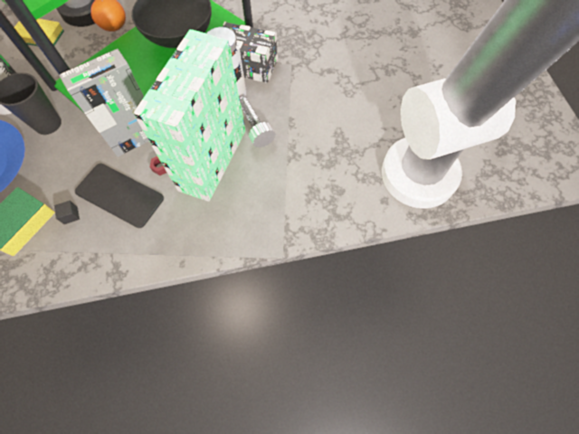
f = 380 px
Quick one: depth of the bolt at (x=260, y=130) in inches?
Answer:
27.9 inches
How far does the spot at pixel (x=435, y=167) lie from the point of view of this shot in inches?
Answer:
24.4 inches
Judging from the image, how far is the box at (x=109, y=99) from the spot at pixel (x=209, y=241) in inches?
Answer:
11.3 inches
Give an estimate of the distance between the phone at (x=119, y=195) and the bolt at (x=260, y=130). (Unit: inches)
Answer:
11.1 inches
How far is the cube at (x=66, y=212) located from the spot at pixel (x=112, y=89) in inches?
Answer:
8.9 inches
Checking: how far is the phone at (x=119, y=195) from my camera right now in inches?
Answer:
27.5 inches
